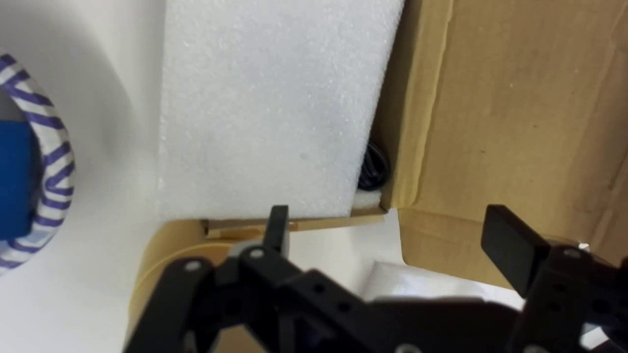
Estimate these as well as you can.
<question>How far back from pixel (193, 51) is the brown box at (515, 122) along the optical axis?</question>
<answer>Estimated 1.9 inches.</answer>
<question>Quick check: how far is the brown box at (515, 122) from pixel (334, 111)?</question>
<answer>About 4.3 inches, straight-line.</answer>
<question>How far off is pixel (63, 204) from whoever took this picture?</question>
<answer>Close to 7.5 inches.</answer>
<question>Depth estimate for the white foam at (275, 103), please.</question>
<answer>Close to 7.5 inches.</answer>
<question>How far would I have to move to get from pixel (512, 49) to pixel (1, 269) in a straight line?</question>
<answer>The distance is about 12.4 inches.</answer>
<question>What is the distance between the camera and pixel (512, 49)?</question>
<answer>Depth: 8.1 inches.</answer>
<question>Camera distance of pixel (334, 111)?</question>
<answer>That's 7.9 inches.</answer>
